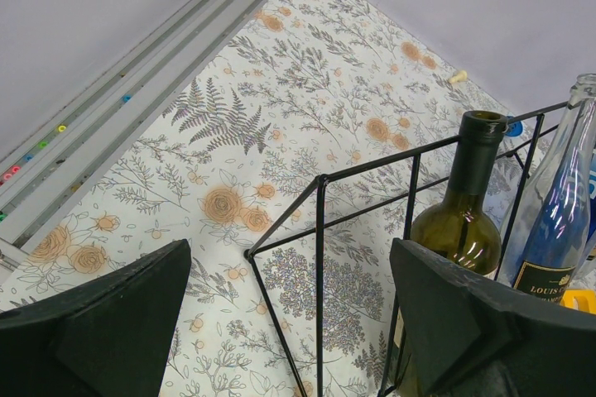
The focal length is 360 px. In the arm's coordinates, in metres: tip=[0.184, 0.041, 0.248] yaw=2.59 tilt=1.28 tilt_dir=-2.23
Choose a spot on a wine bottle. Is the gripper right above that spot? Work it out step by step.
Wine bottle: pixel (546, 241)
Going straight down, the gripper lands at: (208, 305)
Offset right in the image ≈ 0.327 m
Offset up in the image ≈ 0.065 m
Image right, in the arm's axes = (cos(yaw), sin(yaw)) = (cos(2.59), sin(2.59)) = (-0.852, 0.524)
Image up, in the arm's axes = (-sin(yaw), cos(yaw)) = (-0.524, -0.852)
Move = offset right × image right + offset up × image up = 0.327 × (-0.852, 0.524) + 0.065 × (-0.524, -0.852) = (-0.313, 0.116) m
Goal = tip + move = (0.184, 0.041) + (-0.313, 0.116) = (-0.129, 0.157) m
Length of the move = √((-0.313)² + 0.116²) = 0.334 m
Lined up (within 0.02 m)? 0.334 ≥ 0.02, so no
